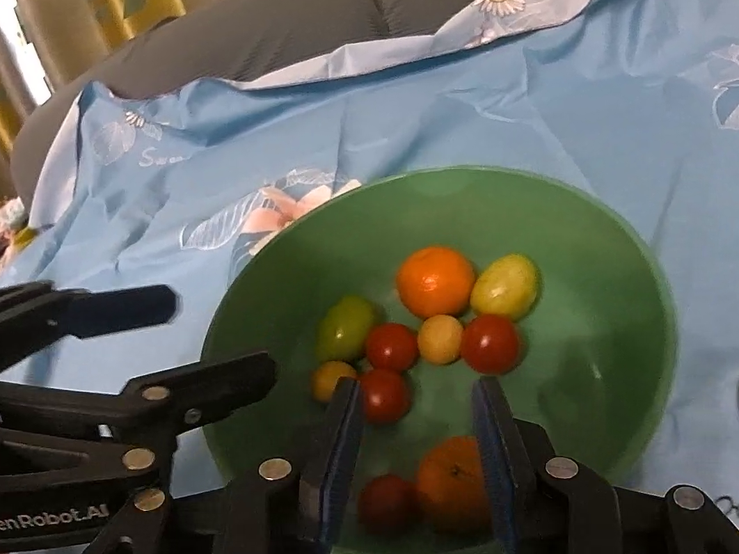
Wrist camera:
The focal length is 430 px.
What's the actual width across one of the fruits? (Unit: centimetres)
Around 2.4 cm across.

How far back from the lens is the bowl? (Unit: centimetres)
I'd estimate 18.5 cm.

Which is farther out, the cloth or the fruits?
It would be the cloth.

